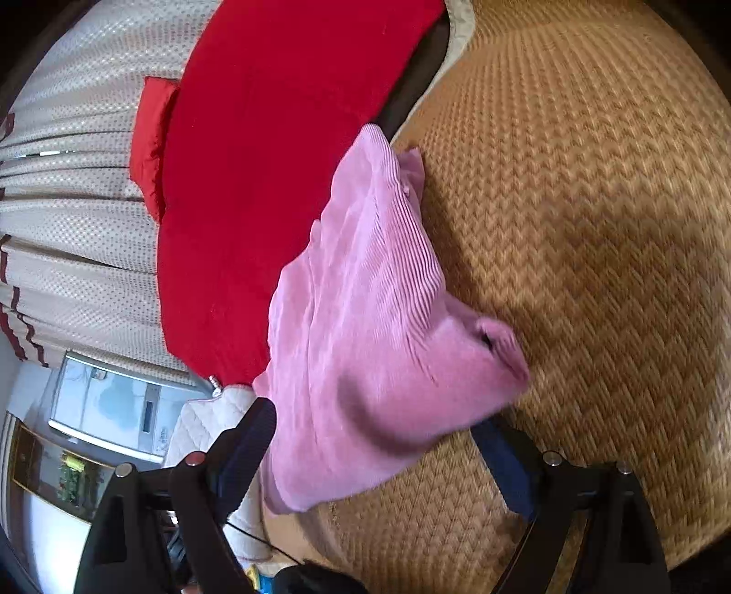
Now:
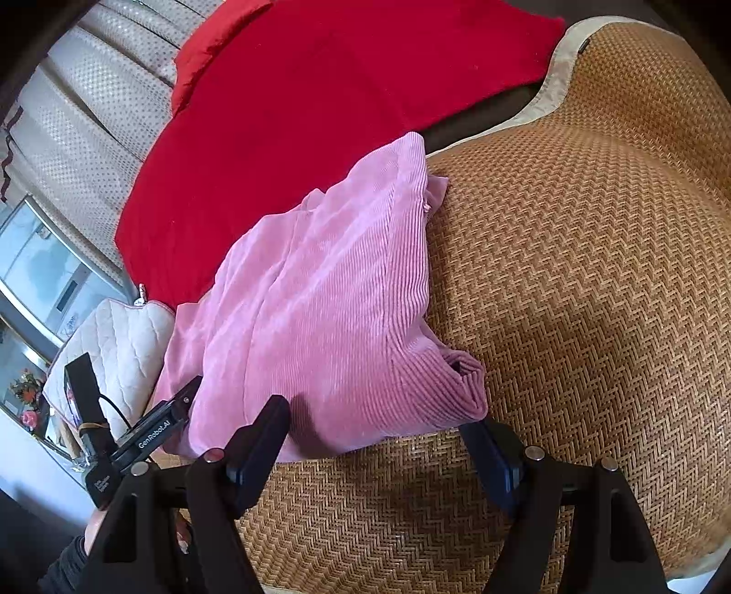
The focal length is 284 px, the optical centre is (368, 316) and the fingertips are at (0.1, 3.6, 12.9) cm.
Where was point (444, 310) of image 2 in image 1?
[469, 277]
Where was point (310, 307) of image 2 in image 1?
[344, 331]
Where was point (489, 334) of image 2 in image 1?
[520, 280]
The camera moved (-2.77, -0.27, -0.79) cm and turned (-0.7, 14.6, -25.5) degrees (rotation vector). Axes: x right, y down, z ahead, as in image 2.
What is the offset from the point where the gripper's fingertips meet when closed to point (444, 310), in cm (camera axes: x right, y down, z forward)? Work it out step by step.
Same point in image 1: (469, 277)
Lens distortion: too large to triangulate
Depth ≈ 20.1 cm
Right of the camera = (x − centre x) × depth / focal length = (444 − 368) × 20.1 / 284 = 5.4 cm
Down from the camera = (y − centre y) × depth / focal length = (310 − 316) × 20.1 / 284 = -0.4 cm
From the fingertips = (right, down, depth) − fingertips = (5.4, -0.4, 20.1) − (0.1, 3.6, 12.9) = (5.3, -4.0, 7.2) cm
Between the fingers? no
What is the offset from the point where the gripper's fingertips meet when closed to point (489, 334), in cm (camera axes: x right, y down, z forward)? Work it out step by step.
Same point in image 1: (520, 280)
Lens distortion: too large to triangulate
Depth ≈ 17.1 cm
Right of the camera ≈ 7.8 cm
Down from the camera ≈ 1.1 cm
From the fingertips = (right, down, depth) − fingertips = (7.8, 1.1, 17.1) − (0.1, 3.6, 12.9) = (7.7, -2.5, 4.2) cm
Between the fingers? no
